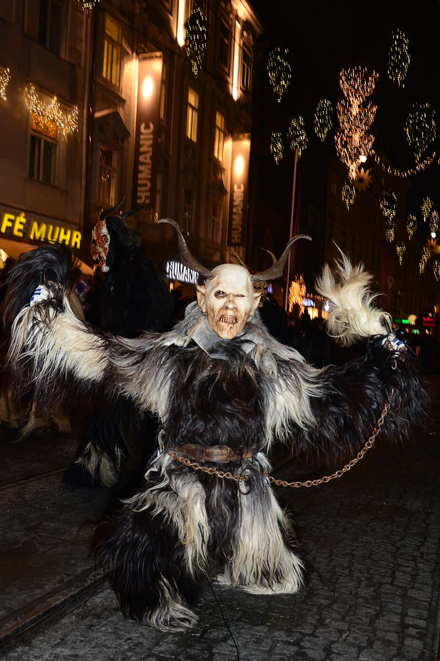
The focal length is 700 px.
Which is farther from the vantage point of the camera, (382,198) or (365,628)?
(382,198)

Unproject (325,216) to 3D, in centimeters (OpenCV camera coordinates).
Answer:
(663, -714, 4431)

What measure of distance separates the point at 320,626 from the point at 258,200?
102ft

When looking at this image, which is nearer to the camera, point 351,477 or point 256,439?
point 256,439

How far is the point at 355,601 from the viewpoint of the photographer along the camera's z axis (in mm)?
3958

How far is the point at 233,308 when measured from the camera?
350 cm

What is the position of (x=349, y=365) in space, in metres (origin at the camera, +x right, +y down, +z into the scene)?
(0.71, 0.19, 3.81)

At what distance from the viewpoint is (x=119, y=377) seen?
3.61 meters

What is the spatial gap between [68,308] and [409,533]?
3364 mm

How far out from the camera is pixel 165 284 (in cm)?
612

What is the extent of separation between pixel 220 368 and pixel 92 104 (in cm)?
1690

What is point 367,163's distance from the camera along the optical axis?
47.4 meters

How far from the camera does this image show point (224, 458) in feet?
11.4

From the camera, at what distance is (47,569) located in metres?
4.15

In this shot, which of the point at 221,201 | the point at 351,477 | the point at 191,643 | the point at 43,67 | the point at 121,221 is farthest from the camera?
the point at 221,201

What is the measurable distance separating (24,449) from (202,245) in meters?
19.7

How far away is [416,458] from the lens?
8823 millimetres

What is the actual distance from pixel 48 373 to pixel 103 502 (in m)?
2.35

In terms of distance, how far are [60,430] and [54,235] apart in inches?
386

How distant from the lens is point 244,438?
11.5ft

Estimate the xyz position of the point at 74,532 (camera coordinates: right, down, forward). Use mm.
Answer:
(-1023, 1420, 4889)

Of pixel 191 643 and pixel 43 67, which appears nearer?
pixel 191 643

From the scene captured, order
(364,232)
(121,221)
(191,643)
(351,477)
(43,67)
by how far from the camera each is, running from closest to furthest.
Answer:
1. (191,643)
2. (121,221)
3. (351,477)
4. (43,67)
5. (364,232)
